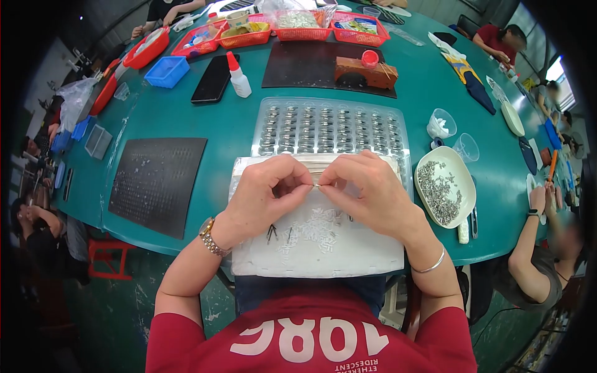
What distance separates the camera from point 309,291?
36.2cm

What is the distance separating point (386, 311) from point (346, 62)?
1084 millimetres

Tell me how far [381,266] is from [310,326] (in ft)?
0.447

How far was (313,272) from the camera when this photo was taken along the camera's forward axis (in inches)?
9.91

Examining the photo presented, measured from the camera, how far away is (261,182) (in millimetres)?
206

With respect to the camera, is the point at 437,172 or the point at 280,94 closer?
the point at 437,172

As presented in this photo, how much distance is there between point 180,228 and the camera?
29.7 cm

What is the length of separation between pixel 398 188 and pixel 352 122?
6.37 inches

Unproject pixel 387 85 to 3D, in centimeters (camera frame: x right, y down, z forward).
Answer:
(19.1, -26.1, 34.2)

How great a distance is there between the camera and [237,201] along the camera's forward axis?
218mm

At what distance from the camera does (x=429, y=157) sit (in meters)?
0.309

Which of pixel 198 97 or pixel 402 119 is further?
pixel 198 97

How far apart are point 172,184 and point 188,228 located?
0.097m

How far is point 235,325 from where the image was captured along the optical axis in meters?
0.254

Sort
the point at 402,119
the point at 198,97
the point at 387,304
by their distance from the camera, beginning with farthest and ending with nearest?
the point at 387,304 > the point at 198,97 > the point at 402,119

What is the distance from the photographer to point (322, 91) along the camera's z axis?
0.350m

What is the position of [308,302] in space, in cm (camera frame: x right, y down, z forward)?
(1.2, 18.9, 32.0)

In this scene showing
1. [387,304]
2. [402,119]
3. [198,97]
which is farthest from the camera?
[387,304]

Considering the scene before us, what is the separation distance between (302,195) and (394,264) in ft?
0.556

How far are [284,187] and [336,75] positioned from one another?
11.08 inches

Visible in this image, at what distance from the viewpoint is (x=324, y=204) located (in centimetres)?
26.9

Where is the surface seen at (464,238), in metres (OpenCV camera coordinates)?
(0.319, 0.073, 0.269)
